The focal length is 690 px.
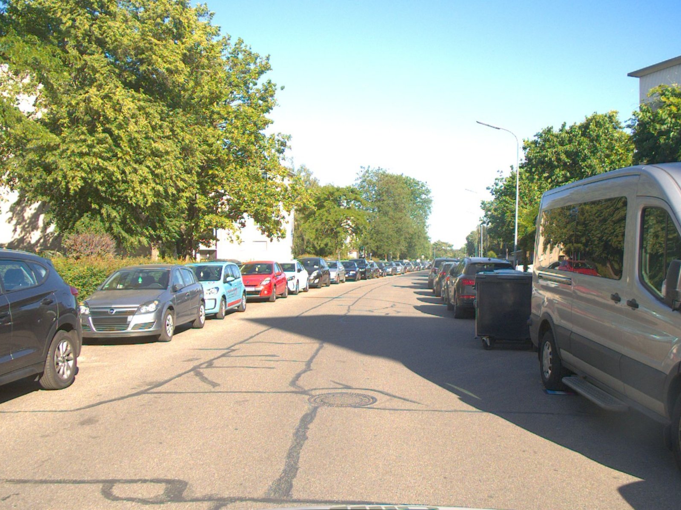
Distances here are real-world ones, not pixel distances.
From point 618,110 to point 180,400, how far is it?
2597 cm

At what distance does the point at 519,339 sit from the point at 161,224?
1148 inches

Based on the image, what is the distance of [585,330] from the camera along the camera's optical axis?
7.35 metres

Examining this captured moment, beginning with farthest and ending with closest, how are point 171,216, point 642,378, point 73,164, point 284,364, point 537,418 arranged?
1. point 171,216
2. point 73,164
3. point 284,364
4. point 537,418
5. point 642,378

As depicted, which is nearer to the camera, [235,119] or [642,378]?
[642,378]

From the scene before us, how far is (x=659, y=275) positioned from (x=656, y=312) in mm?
320

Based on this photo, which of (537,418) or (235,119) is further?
(235,119)

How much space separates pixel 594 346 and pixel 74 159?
29.5 metres

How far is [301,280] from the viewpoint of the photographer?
103ft

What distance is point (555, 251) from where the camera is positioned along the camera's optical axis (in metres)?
8.52

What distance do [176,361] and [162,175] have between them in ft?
80.5

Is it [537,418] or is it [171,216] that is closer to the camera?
[537,418]

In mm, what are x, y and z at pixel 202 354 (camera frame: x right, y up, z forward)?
(-2296, -1588, 11513)

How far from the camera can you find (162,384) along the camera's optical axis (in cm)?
874

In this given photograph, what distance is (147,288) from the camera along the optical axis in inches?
542

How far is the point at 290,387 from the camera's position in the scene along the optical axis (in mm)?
8218

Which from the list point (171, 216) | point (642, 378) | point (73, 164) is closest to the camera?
point (642, 378)

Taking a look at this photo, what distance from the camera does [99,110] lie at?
3235 cm

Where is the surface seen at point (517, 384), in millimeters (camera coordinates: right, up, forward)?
(2244, -1571, 8712)

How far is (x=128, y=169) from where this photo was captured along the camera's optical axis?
32832mm

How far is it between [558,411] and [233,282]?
13110 mm

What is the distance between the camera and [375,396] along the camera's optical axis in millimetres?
7999

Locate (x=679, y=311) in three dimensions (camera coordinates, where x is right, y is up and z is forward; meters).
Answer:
(2.54, -0.41, 5.12)
